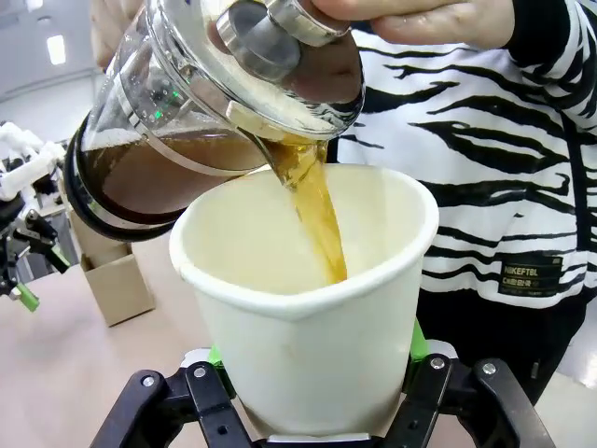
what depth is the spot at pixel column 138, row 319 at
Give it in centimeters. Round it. 46 centimeters.
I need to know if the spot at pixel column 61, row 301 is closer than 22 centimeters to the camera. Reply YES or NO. NO.
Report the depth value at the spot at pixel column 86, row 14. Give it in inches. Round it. 99 inches.
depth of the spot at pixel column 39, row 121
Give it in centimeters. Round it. 439 centimeters.
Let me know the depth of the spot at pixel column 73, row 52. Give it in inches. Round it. 138 inches.
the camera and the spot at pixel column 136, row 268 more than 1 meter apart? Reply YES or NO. NO.
